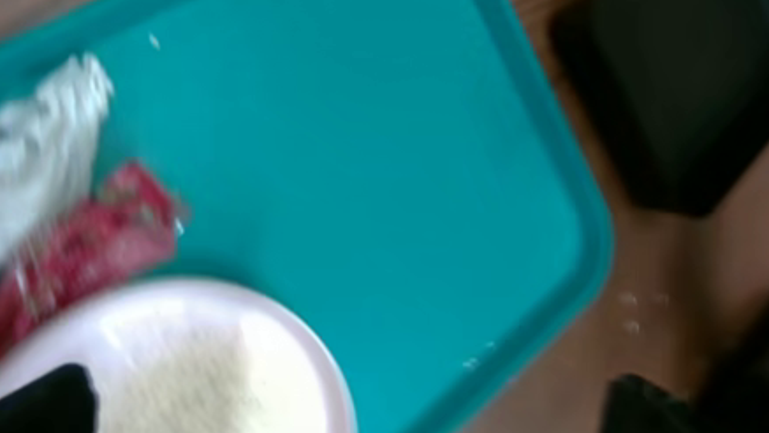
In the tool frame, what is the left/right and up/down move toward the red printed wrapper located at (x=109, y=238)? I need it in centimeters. 10.7 centimeters left, 5.7 centimeters down
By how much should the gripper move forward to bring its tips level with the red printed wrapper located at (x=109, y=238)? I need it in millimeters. 147 millimeters
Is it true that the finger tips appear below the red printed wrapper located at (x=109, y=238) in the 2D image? yes
